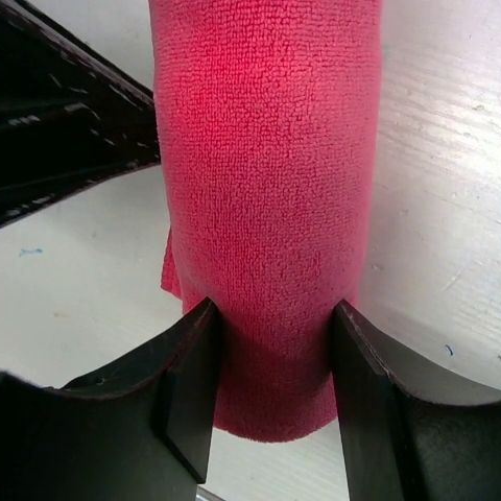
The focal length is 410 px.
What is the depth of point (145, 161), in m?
0.14
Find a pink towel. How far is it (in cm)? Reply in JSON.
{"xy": [267, 84], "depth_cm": 10.4}
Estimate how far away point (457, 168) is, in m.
0.16
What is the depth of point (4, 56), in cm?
9.6
